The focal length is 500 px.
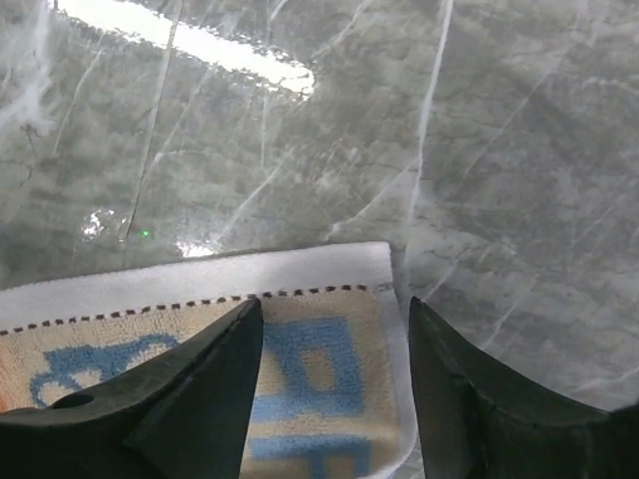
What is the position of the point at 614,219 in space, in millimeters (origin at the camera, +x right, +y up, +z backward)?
(86, 6, -139)

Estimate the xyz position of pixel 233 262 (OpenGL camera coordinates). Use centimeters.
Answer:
(-2.6, -0.7, -15.4)

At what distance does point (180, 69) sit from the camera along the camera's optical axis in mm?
142

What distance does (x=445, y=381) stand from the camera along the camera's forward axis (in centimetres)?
8.6

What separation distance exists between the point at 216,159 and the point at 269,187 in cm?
1.7

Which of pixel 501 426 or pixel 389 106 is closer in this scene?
pixel 501 426

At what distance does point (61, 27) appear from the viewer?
14.2 cm

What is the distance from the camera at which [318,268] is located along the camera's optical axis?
0.152 meters

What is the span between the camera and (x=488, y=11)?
13.0cm

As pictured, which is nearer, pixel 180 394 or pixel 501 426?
pixel 501 426

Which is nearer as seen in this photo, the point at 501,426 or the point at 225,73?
the point at 501,426

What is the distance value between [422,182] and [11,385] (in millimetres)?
151

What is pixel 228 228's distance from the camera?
152 millimetres

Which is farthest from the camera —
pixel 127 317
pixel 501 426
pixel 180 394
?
pixel 127 317

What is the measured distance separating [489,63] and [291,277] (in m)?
0.084

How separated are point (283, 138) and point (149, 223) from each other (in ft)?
0.161

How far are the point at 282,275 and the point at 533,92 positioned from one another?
0.294 feet

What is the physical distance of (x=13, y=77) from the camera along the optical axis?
147mm

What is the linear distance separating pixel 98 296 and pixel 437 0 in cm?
13.4

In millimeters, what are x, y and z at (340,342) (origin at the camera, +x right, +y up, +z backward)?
(7, -33, -157)

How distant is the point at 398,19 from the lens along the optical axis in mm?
132

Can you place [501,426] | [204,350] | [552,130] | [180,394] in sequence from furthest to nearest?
[552,130], [204,350], [180,394], [501,426]

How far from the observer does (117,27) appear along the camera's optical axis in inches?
5.53
